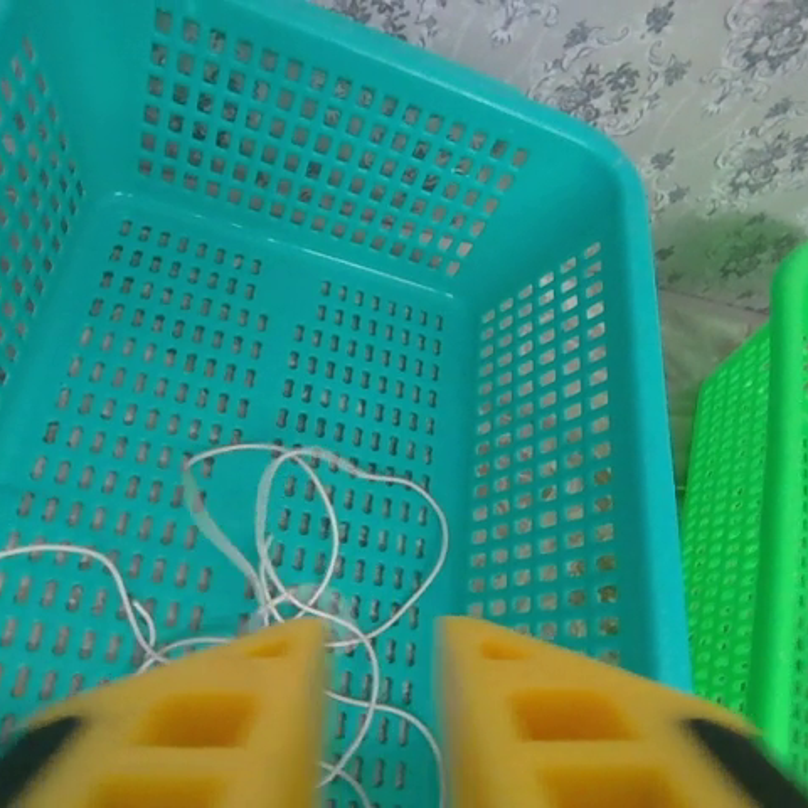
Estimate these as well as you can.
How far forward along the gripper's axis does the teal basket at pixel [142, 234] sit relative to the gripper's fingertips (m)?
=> ~0.247 m.
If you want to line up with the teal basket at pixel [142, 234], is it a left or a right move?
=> Left.
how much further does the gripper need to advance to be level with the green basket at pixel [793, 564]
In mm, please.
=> ~130 mm.
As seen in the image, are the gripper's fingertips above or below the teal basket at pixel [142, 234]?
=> Below.
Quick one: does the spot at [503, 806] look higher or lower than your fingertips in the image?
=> Lower.
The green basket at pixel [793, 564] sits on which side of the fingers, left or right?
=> Right.
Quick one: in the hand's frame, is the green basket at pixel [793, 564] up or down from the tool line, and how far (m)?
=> 0.089 m down.
